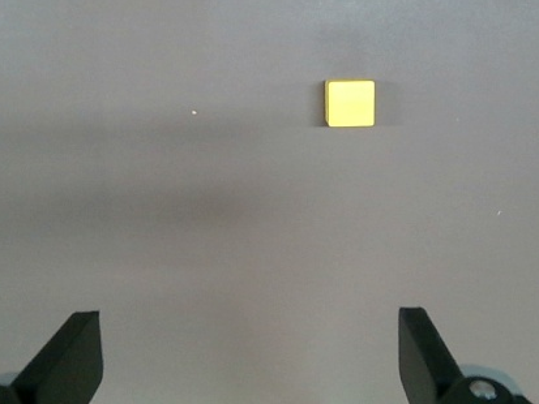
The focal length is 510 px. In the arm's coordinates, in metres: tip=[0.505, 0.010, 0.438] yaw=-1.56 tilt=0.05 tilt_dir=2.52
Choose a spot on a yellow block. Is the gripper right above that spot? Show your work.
Yellow block: pixel (349, 97)
Going straight down, the gripper lands at: (282, 125)
Offset right in the image ≈ 0.073 m
Offset up in the image ≈ 0.037 m
Image right, in the arm's axes = (cos(yaw), sin(yaw)) = (cos(-1.56), sin(-1.56)) = (0.011, -1.000)
Image up, in the arm's axes = (-sin(yaw), cos(yaw)) = (1.000, 0.011)
Move = offset right × image right + offset up × image up = 0.073 × (0.011, -1.000) + 0.037 × (1.000, 0.011) = (0.038, -0.073) m
New position = tip + move = (0.505, 0.010) + (0.038, -0.073) = (0.543, -0.063) m
Distance to move = √(0.038² + (-0.073)²) = 0.082 m
Lined up (within 0.02 m)? 0.082 ≥ 0.02, so no
